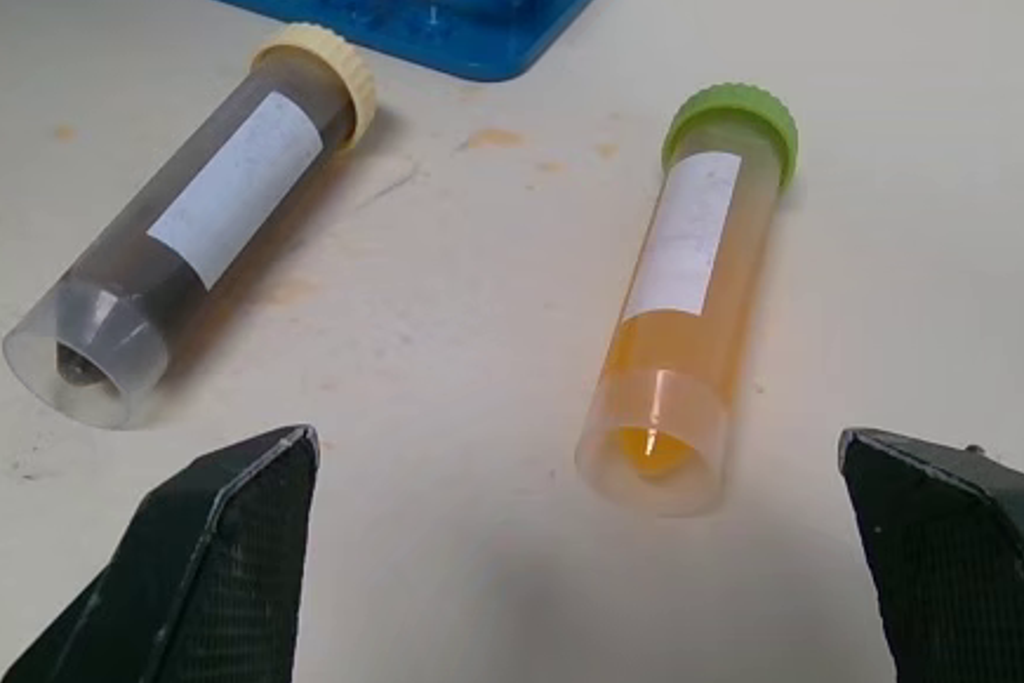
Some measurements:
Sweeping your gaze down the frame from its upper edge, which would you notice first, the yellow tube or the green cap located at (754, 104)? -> the green cap
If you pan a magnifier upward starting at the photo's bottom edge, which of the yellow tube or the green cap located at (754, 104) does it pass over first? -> the yellow tube
